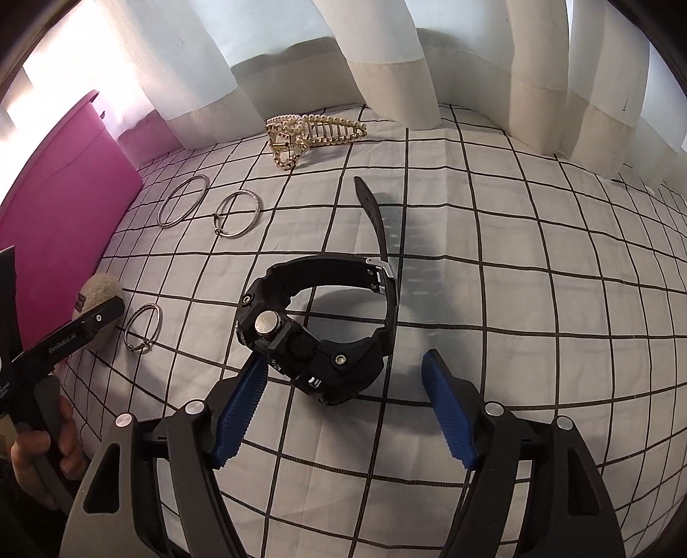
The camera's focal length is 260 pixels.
Operator: distance from camera to the bed near (536, 274)?
(A) 0.125 metres (B) 0.179 metres
Robot: (A) 0.125 metres
Operator: Does the surface at (417, 498) or the black watch near (318, 321) sit farther from the camera?
(A) the surface at (417, 498) (B) the black watch near (318, 321)
Robot: (B) the black watch near (318, 321)
Operator: please estimate depth for the surface at (385, 135)
(A) 0.140 metres (B) 0.201 metres
Robot: (B) 0.201 metres
Operator: Who is nearer to the camera, the surface at (335, 163) or the surface at (490, 422)?
(A) the surface at (335, 163) (B) the surface at (490, 422)
Robot: (B) the surface at (490, 422)
Operator: How far is the surface at (222, 196) from me, looking through this camera?
(A) 0.214 metres (B) 0.419 metres (C) 0.056 metres (D) 0.110 metres
Robot: (A) 0.214 metres
Operator: Depth check: is the surface at (457, 439) in front of the surface at (503, 249) from the camera's point of view?
(A) Yes (B) No
Robot: (A) Yes
Operator: Could you work out the distance between the bed near (536, 274) and the black watch near (318, 321)?
(A) 0.131 metres (B) 0.072 metres
Robot: (A) 0.131 metres
